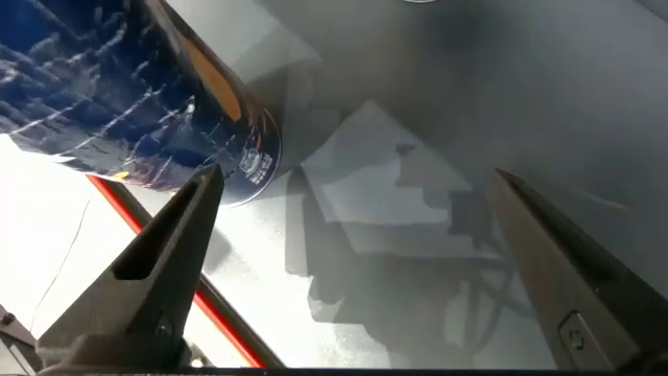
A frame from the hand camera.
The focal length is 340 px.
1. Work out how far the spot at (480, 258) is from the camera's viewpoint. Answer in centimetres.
19.3 centimetres
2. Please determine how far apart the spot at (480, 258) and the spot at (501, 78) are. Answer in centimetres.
11.4 centimetres
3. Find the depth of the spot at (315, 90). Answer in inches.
8.7 inches
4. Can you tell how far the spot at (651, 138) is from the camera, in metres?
0.207 metres
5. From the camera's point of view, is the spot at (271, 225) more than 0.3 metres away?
no
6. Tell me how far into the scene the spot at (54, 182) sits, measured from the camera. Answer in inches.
9.1 inches
